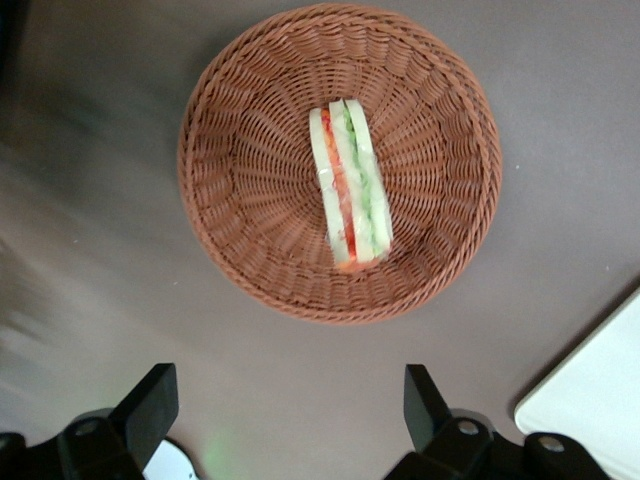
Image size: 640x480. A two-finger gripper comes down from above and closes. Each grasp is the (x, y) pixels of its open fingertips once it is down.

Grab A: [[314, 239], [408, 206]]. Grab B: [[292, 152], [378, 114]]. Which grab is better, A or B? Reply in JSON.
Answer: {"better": "A", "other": "slips"}

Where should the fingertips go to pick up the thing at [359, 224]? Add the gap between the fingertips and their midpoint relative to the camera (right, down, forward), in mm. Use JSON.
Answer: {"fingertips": [[319, 220], [395, 211]], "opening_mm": 61, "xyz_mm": [27, -24, 311]}

